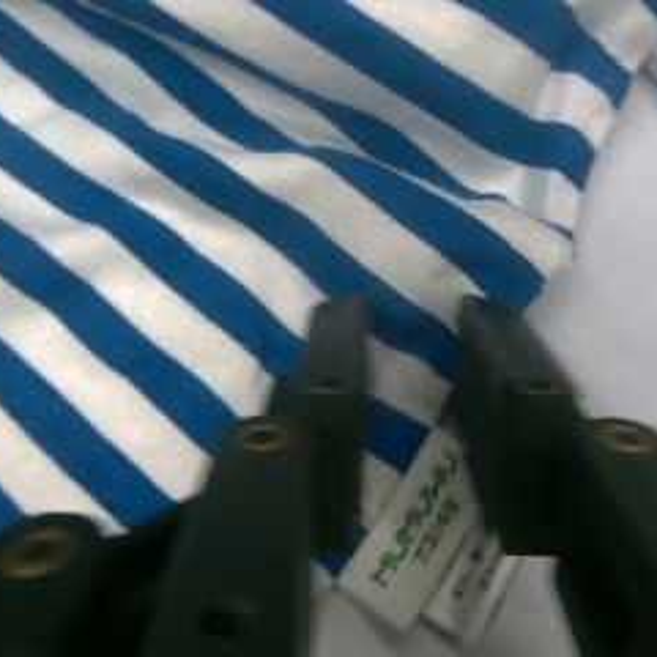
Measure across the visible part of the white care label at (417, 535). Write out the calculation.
Physical size ≈ 2.6 cm
Opposite edges: (371, 608), (464, 463)
Size in pixels = √((464 − 371)² + (608 − 463)²) = 172 px
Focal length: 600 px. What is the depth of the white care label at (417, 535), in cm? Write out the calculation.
Depth = focal length × physical size ÷ size in pixels = 600 × 2.6 ÷ 172 = 9.1 cm
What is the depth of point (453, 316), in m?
0.093
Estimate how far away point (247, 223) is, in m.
0.098
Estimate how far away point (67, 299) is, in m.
0.096
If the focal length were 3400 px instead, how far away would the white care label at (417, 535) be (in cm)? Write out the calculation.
Depth = focal length × physical size ÷ size in pixels = 3400 × 2.6 ÷ 172 = 51.4 cm
